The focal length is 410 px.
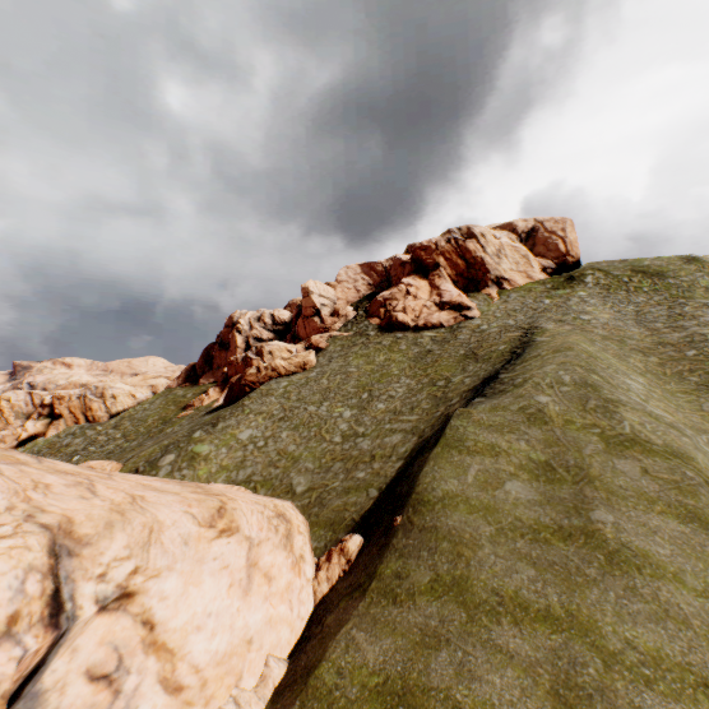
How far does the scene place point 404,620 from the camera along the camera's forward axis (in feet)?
36.5

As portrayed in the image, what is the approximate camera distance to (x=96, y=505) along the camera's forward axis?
10836 millimetres

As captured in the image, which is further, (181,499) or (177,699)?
(181,499)

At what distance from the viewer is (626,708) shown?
8059 mm

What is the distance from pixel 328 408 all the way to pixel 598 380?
72.9 feet

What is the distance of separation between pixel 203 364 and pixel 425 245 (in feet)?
135

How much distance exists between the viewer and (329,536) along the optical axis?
2052 cm

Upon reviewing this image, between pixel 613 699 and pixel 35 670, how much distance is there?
1114cm

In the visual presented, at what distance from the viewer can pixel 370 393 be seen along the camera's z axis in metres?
38.3

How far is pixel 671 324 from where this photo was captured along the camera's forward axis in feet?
122

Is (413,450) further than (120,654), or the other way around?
(413,450)

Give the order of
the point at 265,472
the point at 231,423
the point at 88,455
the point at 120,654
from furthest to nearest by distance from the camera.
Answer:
the point at 88,455, the point at 231,423, the point at 265,472, the point at 120,654

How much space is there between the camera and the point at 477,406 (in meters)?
21.5

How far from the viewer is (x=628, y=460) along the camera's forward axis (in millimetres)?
15954

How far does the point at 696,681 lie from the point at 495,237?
196 ft

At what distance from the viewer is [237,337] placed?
65.9m

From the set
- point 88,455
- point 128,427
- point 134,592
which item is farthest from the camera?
point 128,427

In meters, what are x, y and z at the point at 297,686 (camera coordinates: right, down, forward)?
(-1.39, 8.20, 10.36)

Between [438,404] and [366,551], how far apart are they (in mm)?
18008

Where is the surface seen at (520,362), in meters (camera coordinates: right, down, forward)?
(11.68, 0.56, 28.42)

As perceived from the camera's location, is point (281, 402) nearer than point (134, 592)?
No

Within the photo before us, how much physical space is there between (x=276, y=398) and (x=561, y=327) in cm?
2882

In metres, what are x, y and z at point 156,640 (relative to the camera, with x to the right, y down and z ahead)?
(-4.64, 6.70, 9.85)
